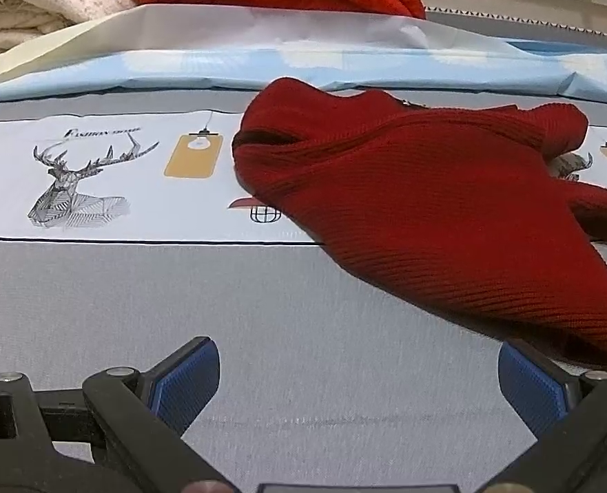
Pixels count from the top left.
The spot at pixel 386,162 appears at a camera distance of 18.9 inches.
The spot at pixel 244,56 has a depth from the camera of 34.7 inches.
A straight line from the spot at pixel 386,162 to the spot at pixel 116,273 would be 10.7 inches long.
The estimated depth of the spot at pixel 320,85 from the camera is 32.3 inches.
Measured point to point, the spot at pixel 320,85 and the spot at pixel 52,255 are 20.7 inches apart.
